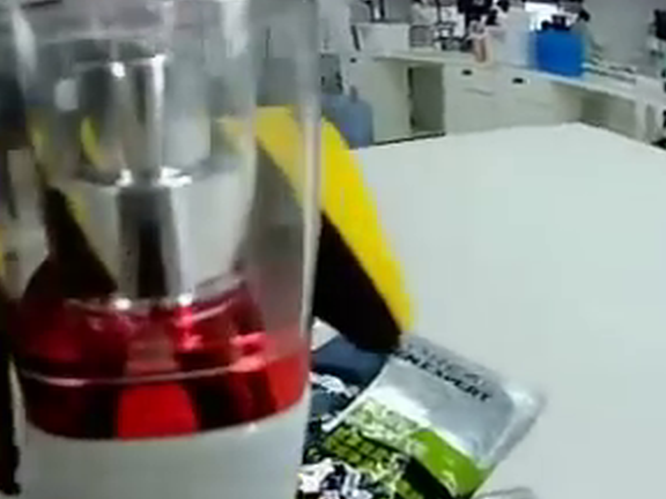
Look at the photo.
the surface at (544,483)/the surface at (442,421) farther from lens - The surface at (442,421).
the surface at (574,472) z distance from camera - 18 centimeters.
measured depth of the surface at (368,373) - 24 centimeters.
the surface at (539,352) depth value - 26 centimeters.
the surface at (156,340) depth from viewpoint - 5 centimeters.
